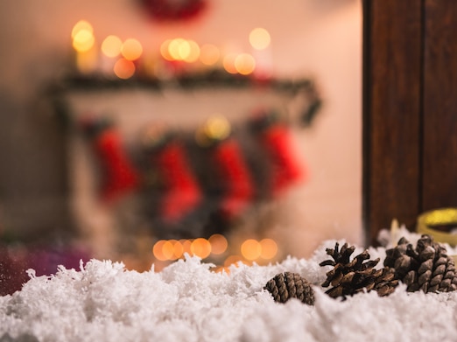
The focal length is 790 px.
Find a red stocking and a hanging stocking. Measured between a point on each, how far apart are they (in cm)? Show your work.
Red stocking: pixel (177, 183), depth ≈ 421.1 cm
Hanging stocking: pixel (113, 163), depth ≈ 409.0 cm
Difference in the image plane ≈ 33.1 cm
Depth difference = 421.1 - 409.0 = 12.1 cm
Total distance = √(difference in the image plane² + depth difference²) = √(33.1² + 12.1²) = 35.2 cm
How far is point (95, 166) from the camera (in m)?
4.219
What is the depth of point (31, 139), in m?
4.281
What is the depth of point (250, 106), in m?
4.484
